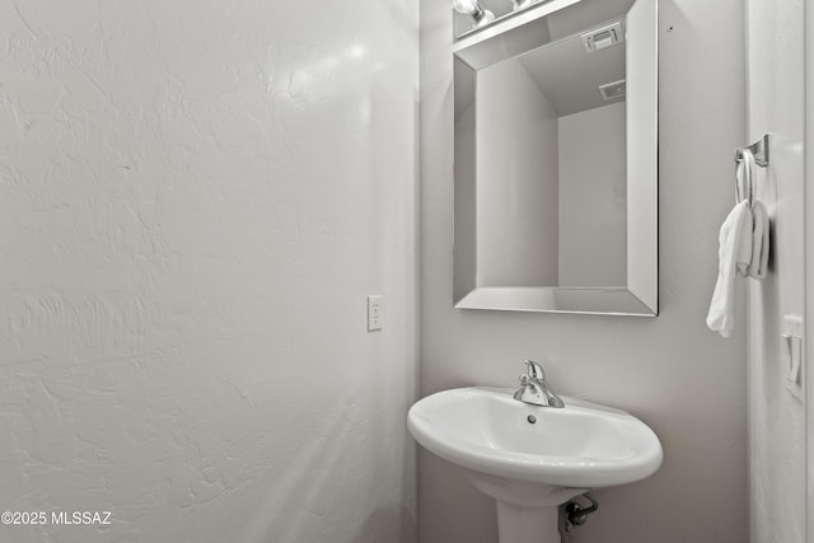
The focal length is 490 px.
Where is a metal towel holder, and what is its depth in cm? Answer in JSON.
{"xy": [758, 160], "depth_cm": 93.6}
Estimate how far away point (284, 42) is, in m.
1.17
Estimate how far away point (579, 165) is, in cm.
134.1
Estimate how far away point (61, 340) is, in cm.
84.0
